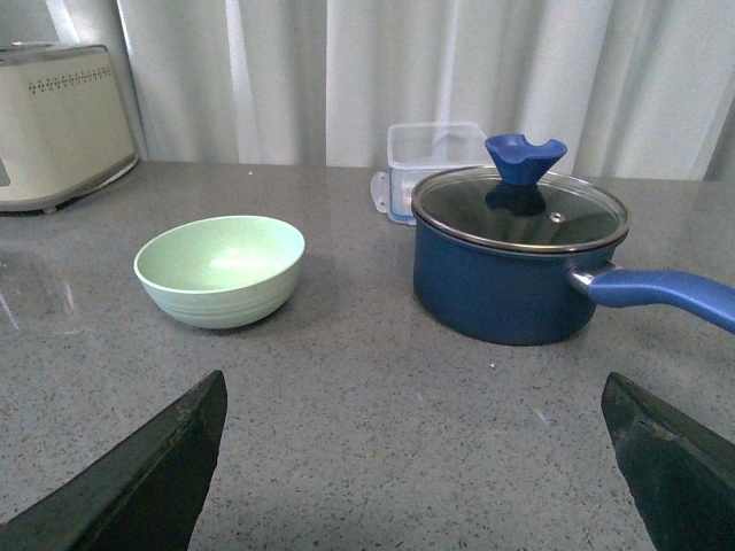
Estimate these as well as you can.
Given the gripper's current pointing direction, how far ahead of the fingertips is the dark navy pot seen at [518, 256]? Roughly 196 mm.
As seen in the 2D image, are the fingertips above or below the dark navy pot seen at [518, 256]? Below.
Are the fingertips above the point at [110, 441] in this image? Yes.
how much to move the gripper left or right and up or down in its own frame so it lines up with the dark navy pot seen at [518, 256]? Right: 91 mm, down: 68 mm.
